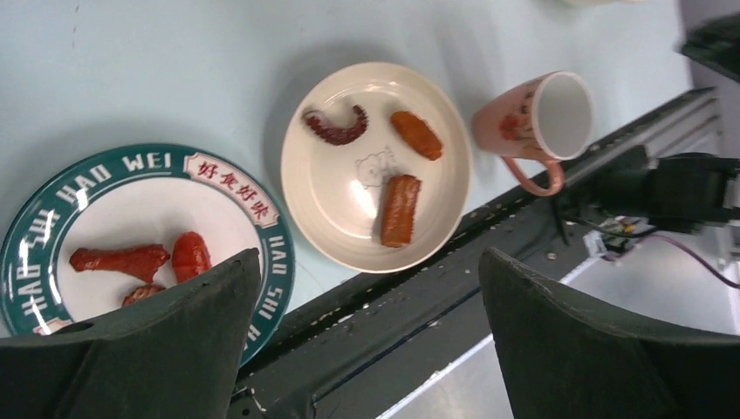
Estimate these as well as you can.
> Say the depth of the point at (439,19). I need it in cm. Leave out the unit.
39.9
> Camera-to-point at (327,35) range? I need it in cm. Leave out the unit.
35.1
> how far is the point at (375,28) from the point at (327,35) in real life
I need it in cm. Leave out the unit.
5.2
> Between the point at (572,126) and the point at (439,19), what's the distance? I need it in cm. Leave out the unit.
17.8
